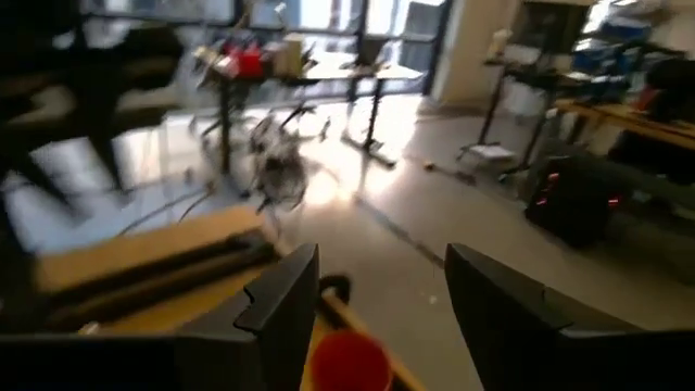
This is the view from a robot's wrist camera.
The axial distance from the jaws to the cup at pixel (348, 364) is 7.5 inches.
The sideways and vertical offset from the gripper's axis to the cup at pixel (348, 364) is 0.7 inches to the left and 9.5 inches down.
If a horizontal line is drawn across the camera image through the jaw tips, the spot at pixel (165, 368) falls below it.
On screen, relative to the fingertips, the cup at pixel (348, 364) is lower.
